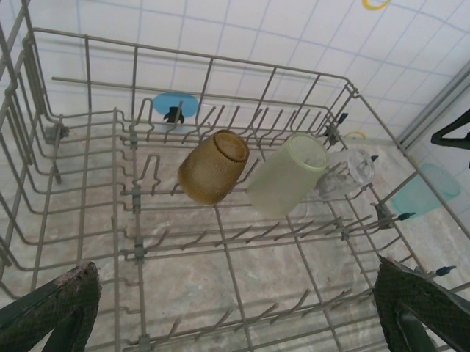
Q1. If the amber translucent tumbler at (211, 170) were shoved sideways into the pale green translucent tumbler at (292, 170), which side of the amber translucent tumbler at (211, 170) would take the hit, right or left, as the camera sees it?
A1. right

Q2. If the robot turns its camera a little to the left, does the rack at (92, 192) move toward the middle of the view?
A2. yes

